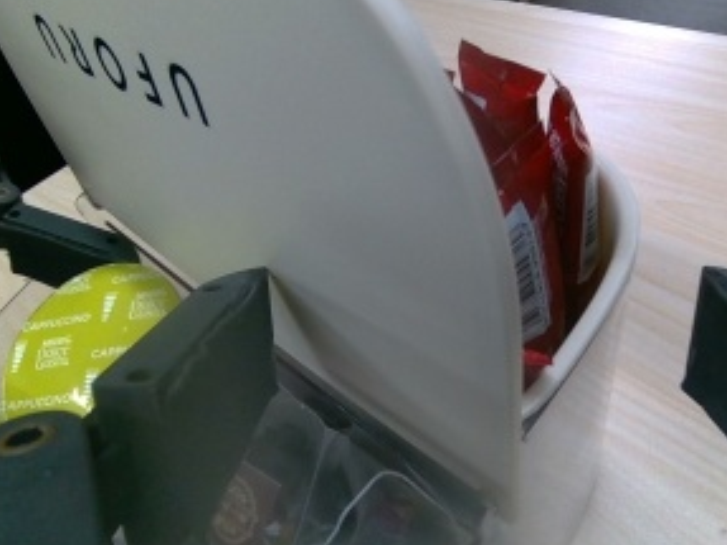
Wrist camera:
**Question:** What distance separates the raised lid near x=279, y=150 from the camera? Roughly is fine.
**Answer:** 8 centimeters

